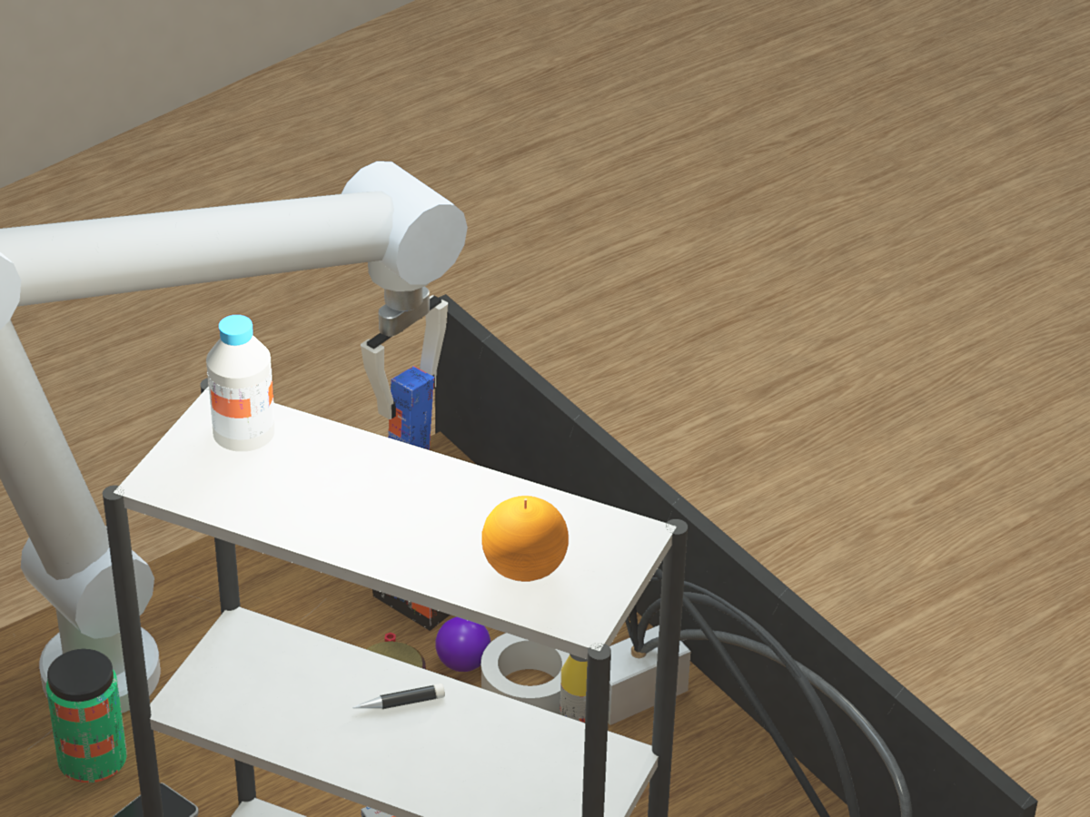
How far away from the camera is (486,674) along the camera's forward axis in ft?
9.629

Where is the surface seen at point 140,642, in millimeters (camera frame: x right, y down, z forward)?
(-393, 227, 2444)

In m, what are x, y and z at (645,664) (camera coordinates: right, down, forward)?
(0.117, 0.298, 2.921)

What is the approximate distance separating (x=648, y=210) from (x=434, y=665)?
6.782 ft

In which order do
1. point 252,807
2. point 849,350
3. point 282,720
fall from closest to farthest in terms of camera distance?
point 282,720, point 252,807, point 849,350

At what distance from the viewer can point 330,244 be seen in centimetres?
282.1

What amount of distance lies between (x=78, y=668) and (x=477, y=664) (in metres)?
0.475

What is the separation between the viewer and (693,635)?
288.5 centimetres

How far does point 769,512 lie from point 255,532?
6.745 ft

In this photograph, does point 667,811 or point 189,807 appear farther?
point 189,807

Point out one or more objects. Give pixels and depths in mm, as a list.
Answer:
- marker [404,697]: 2522 mm
- bottle [240,388]: 2328 mm

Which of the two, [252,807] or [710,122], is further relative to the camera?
[710,122]

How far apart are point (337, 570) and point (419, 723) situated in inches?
12.22

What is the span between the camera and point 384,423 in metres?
4.408

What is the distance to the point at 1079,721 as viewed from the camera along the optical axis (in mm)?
3875

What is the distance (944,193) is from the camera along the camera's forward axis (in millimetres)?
4990

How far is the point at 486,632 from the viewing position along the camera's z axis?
2985mm

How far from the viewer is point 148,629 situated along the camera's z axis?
305.3 cm
